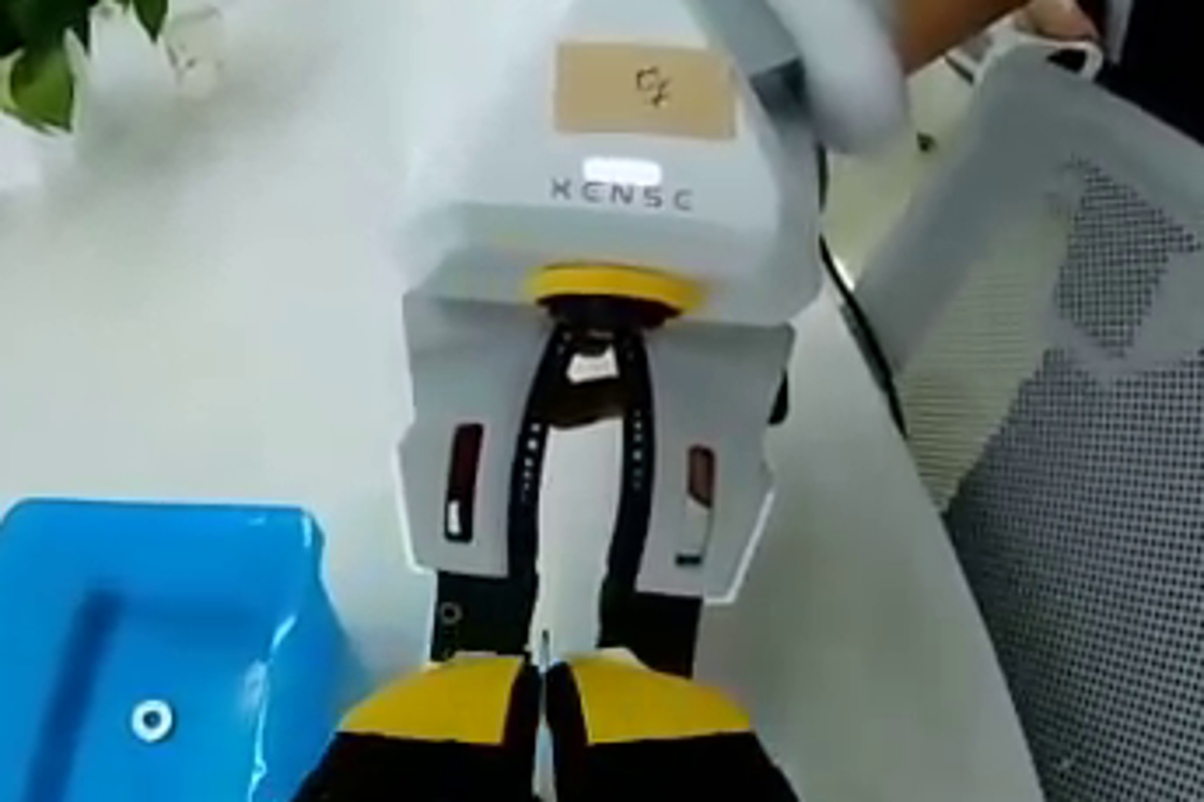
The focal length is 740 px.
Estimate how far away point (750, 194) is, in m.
0.095
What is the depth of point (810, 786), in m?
0.179
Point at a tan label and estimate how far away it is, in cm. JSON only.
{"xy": [614, 85], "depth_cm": 9.8}
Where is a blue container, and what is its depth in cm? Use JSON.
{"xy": [148, 670], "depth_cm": 21.0}
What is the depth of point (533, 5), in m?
0.105
